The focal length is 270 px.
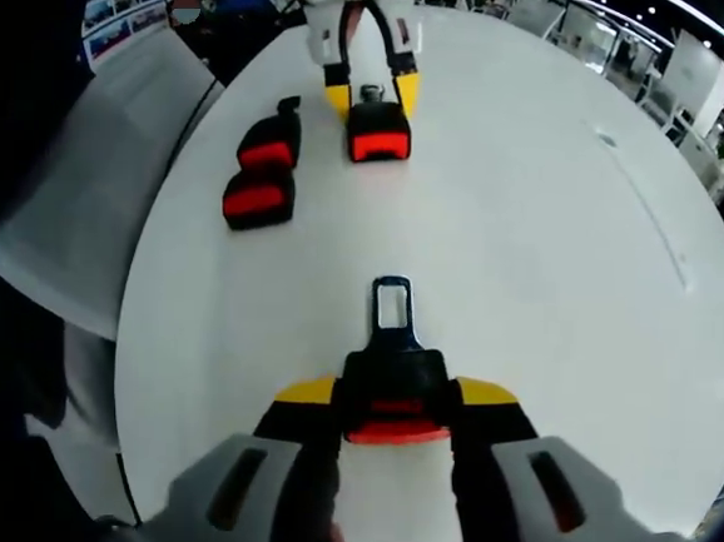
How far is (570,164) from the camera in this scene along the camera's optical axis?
0.674 feet

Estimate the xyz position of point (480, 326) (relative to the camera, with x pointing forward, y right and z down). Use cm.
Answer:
(14.3, 7.0, 3.3)

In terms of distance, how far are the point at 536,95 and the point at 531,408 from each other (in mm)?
438

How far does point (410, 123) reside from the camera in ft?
0.769

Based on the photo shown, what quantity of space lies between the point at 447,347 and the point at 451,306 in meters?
0.025

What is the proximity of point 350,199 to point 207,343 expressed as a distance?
0.144 m

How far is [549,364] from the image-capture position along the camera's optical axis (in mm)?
127

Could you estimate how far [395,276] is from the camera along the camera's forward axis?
149mm

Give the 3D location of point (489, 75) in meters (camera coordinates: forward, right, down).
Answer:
(0.308, 0.201, -0.321)

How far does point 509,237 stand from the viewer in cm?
16.8

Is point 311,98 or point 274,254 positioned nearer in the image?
point 274,254

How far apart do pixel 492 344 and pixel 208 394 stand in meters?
0.178

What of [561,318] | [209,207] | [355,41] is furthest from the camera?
[355,41]

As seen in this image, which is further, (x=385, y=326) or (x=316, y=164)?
(x=316, y=164)

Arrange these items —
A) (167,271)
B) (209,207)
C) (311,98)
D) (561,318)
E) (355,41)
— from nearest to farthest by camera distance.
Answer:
1. (561,318)
2. (167,271)
3. (209,207)
4. (311,98)
5. (355,41)

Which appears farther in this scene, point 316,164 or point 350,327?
point 316,164

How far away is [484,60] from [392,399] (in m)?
0.570

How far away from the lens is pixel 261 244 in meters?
0.179

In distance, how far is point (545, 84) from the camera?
0.316 meters

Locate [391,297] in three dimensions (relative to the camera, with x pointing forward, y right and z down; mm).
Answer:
(155, 17, 16)

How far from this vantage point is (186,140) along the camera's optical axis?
0.283 m

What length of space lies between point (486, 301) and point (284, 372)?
0.128 m

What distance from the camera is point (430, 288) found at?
0.512 ft
